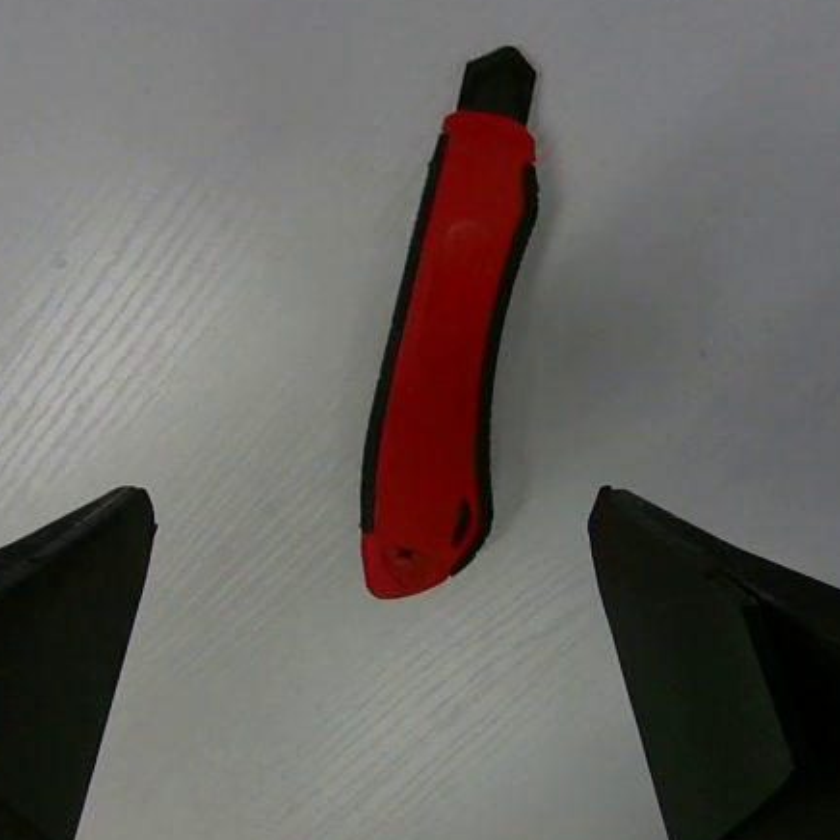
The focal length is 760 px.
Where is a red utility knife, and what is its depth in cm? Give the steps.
Position in the image: (426, 498)
Edge pixels: (412, 592), (490, 54)
Apparent size = √((490 - 412)² + (592 - 54)²) = 544 px
Physical size ≈ 15.3 cm
Depth = focal length × physical size / apparent size = 760 × 15.3 / 544 = 21.4 cm
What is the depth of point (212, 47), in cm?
21.9
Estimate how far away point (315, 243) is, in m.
0.226
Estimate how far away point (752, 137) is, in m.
0.206
